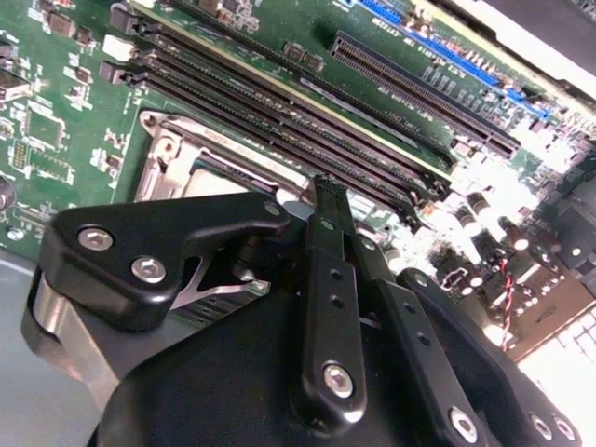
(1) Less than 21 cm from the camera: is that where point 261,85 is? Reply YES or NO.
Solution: YES
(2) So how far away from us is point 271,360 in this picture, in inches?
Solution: It's 2.7 in away.
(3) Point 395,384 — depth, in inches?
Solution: It's about 3.0 in away.
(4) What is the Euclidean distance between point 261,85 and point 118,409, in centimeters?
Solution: Roughly 13.2 cm.
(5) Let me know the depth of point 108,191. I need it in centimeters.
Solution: I'd estimate 19.0 cm.
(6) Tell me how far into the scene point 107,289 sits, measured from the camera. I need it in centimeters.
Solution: About 6.6 cm.
